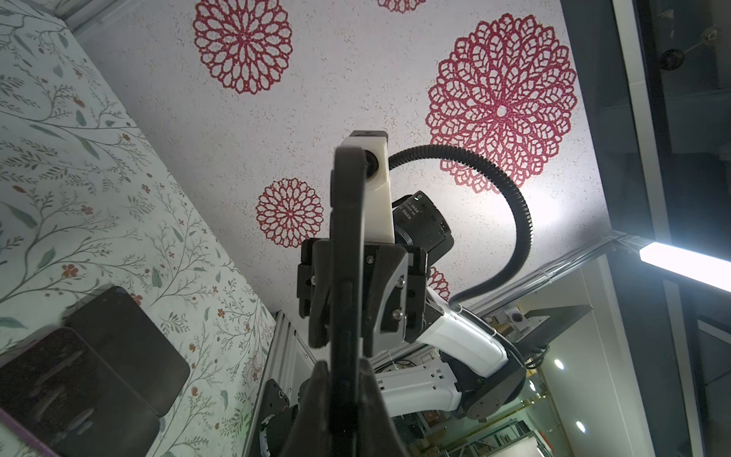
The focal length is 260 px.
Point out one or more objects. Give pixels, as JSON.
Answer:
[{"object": "phone", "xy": [347, 237]}]

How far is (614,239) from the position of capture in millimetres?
708

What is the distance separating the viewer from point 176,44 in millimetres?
544

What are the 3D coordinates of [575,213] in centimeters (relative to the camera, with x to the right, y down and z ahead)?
(64.9, -3.5, 71.5)

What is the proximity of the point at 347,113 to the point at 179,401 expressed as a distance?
1.895ft

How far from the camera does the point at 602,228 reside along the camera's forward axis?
73.4 centimetres

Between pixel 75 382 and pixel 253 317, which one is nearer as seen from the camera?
pixel 75 382

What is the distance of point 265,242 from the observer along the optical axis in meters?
0.667

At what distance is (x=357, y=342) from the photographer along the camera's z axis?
66 millimetres

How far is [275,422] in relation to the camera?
0.418 m

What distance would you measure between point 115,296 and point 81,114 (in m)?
0.300

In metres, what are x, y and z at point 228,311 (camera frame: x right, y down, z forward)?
(-0.228, 0.158, 0.505)

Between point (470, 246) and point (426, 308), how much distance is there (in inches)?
18.94

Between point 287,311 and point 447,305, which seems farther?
point 287,311

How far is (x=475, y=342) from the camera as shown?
14.57 inches

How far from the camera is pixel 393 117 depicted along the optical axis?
61.3 cm

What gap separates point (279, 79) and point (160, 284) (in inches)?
17.82

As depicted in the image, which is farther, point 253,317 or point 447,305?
point 253,317
